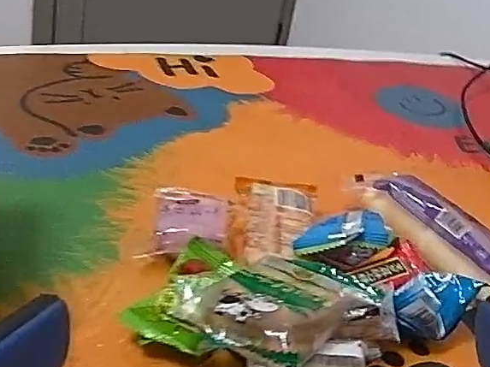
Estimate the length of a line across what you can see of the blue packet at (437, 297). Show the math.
True size ≈ 3.4 cm
Edge pixels: (432, 340), (440, 272)
Size in pixels = √((440 - 432)² + (340 - 272)²) = 68 px
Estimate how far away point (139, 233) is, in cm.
34.8
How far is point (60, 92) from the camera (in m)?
0.479
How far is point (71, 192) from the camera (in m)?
0.369
